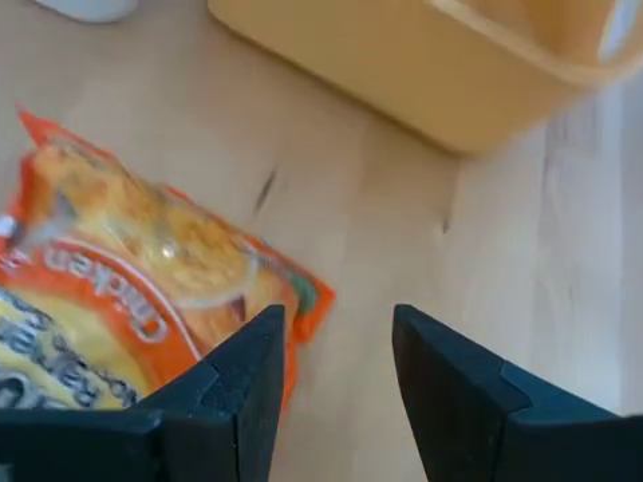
Question: Of the spot at (299, 68) and the spot at (492, 70), is the latter farther from the camera? True or false?
Answer: False

Question: Estimate the camera's range to the spot at (91, 295).
Answer: 14.6 centimeters

Question: Work out how far the spot at (555, 137) is from the camera's viewpoint.
Answer: 25.5 centimeters

Question: depth from camera for the spot at (365, 164)
Answer: 22.1 centimeters

Question: What's the z-distance of the spot at (161, 252) from the camera?
Answer: 15.9 centimeters

Question: Checking: how far is the spot at (381, 327) from my camera right now?
Answer: 19.7 centimeters

